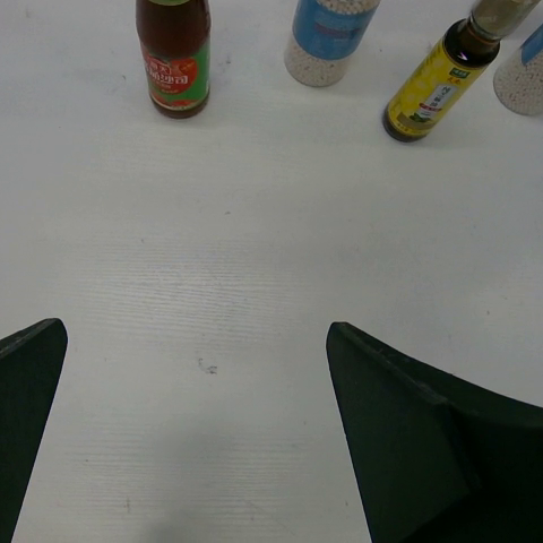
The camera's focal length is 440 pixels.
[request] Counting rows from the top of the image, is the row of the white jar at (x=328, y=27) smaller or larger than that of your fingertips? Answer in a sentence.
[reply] The row number is smaller for the white jar at (x=328, y=27).
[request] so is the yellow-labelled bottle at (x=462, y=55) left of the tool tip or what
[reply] nope
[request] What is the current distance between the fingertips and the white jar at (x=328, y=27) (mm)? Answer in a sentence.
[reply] Measured from the fingertips, the white jar at (x=328, y=27) is 280 millimeters away.
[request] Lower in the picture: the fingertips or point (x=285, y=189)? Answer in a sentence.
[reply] The fingertips are lower in the picture.
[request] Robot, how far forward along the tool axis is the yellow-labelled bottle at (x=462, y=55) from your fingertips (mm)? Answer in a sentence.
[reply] Moving straight along its axis, the tool tip reaches the level of the yellow-labelled bottle at (x=462, y=55) after 211 millimeters.
